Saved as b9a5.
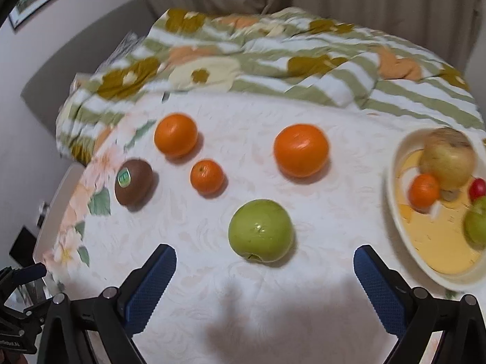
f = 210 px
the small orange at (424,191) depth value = 16.5cm.
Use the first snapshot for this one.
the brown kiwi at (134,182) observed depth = 21.6cm.
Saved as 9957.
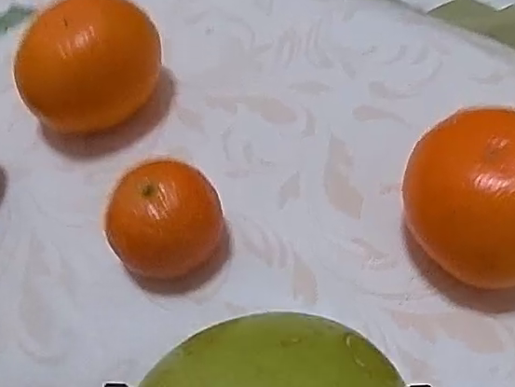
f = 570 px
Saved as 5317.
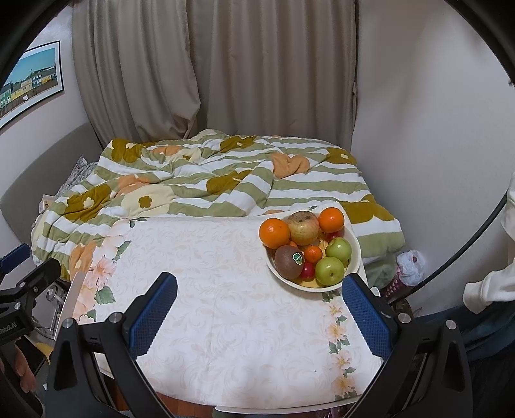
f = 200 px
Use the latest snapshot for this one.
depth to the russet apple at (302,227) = 37.1cm.
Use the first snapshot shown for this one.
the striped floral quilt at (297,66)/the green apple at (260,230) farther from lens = The striped floral quilt.
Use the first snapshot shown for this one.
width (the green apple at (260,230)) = 5.4cm.
